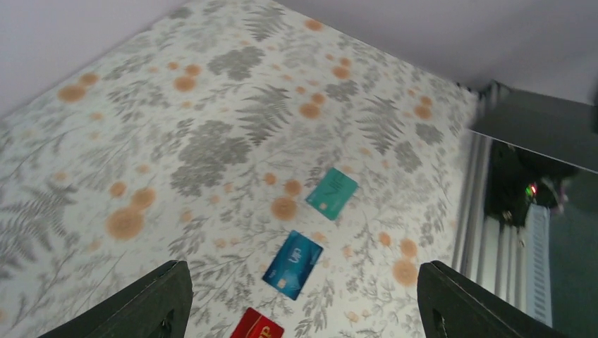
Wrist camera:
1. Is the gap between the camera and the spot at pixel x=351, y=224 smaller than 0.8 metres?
yes
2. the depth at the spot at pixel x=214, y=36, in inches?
around 25.8 inches
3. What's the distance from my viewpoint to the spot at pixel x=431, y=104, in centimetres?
around 67.4 centimetres
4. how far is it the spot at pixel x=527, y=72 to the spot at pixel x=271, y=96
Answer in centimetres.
around 61.4 centimetres
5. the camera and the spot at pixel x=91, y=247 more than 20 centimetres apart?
yes
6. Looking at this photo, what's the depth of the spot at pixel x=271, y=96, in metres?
around 0.592 metres
